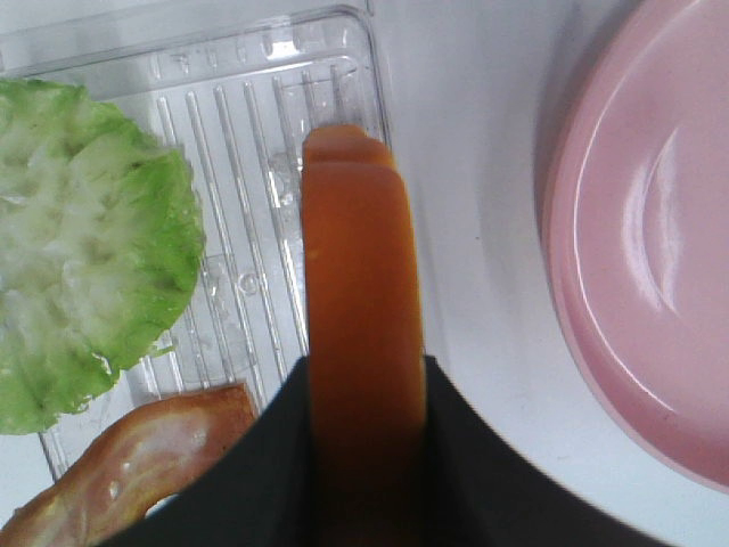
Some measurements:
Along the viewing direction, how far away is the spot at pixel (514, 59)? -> The spot at pixel (514, 59) sits about 207 millimetres away.
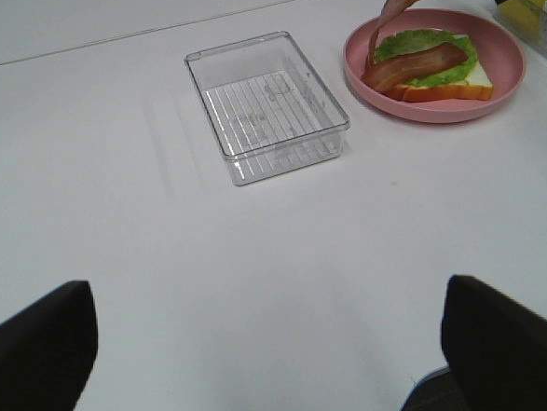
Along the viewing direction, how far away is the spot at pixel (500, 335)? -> The spot at pixel (500, 335) sits about 97 millimetres away.
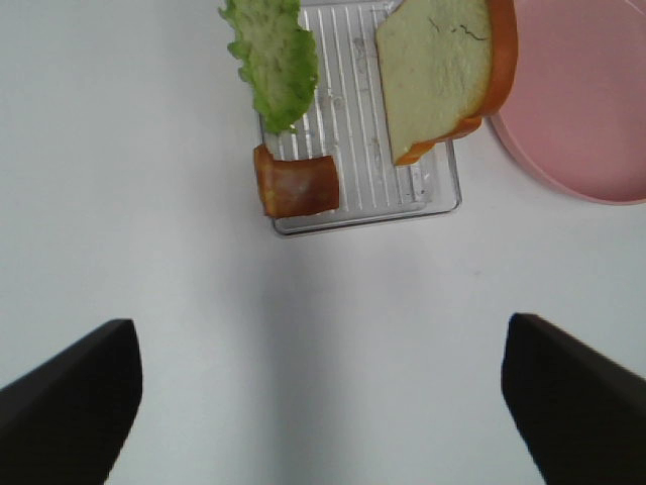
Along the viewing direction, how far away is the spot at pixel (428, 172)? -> The spot at pixel (428, 172) sits about 397 millimetres away.
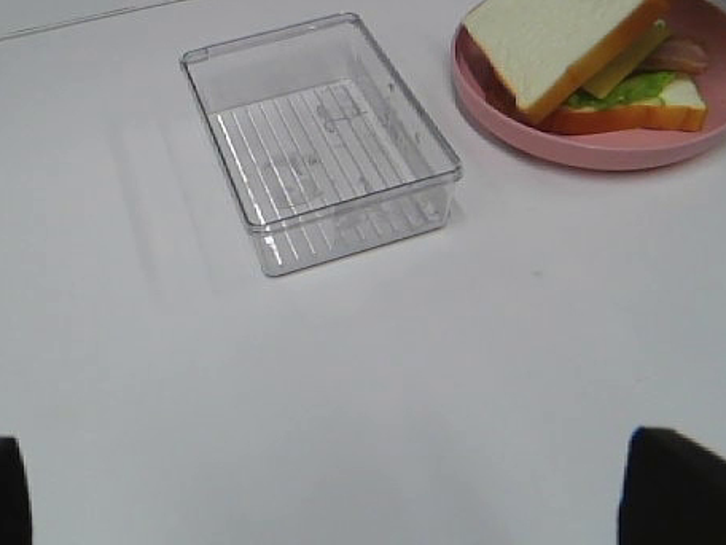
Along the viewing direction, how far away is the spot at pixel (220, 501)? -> The spot at pixel (220, 501) sits about 378 millimetres away.
